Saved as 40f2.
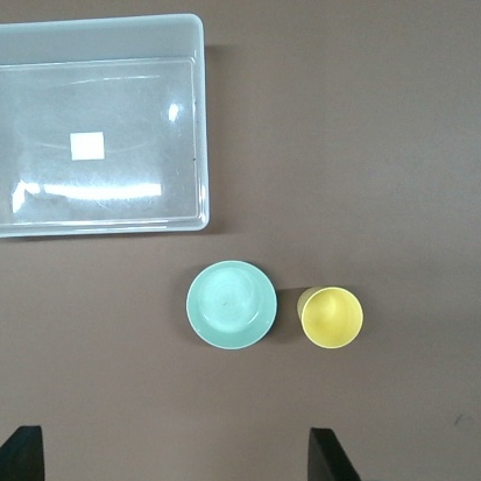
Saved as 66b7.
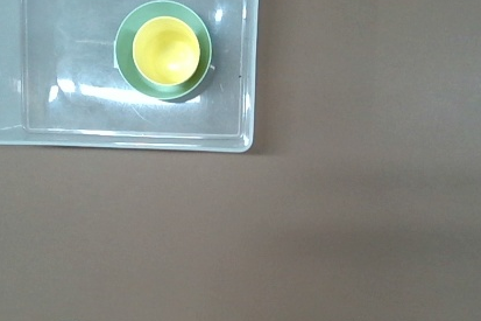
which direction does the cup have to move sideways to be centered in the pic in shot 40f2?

Left.

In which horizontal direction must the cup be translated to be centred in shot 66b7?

Right.

